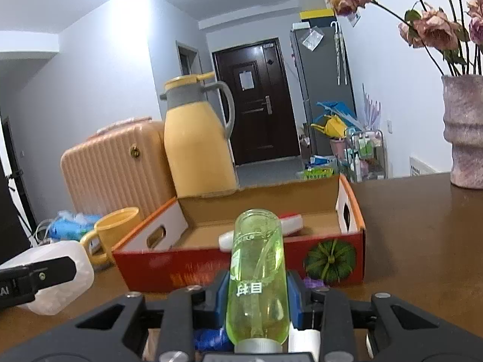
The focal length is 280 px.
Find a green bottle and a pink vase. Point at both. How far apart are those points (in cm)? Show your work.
Green bottle: at (257, 320), depth ≈ 10.9 cm
Pink vase: at (469, 98), depth ≈ 39.7 cm
Gap in the image plane ≈ 48.6 cm
Depth gap = 39.7 - 10.9 = 28.8 cm
Distance = √(gap in the image plane² + depth gap²) = √(48.6² + 28.8²) = 56.5 cm
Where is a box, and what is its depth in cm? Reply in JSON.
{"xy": [172, 252], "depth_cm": 32.2}
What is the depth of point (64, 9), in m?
1.962
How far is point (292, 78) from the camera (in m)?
4.262
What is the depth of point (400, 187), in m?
0.563
